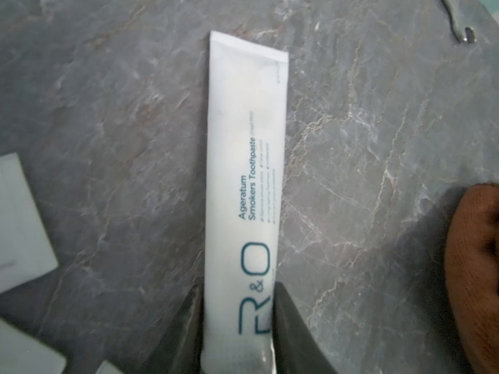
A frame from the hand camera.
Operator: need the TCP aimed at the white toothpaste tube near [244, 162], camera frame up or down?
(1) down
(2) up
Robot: 2
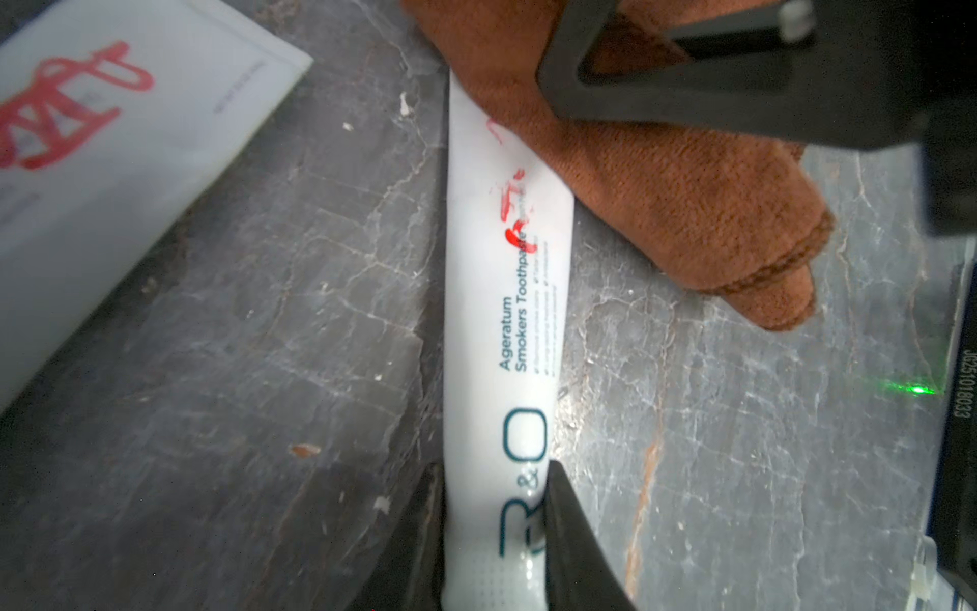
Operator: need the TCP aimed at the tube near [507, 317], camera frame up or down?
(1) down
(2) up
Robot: 2
